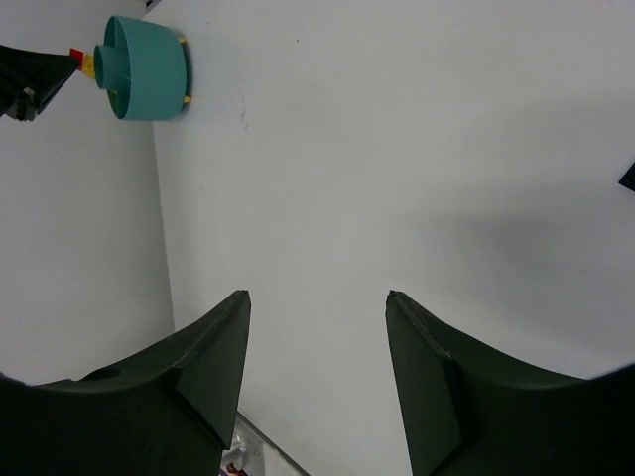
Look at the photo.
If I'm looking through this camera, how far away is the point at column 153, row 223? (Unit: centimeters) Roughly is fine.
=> 88
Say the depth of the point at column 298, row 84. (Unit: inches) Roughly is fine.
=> 17
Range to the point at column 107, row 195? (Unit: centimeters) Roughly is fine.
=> 82
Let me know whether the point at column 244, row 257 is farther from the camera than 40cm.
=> yes
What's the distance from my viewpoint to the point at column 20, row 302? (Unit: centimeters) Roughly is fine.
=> 74
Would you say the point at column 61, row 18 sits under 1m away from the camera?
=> yes
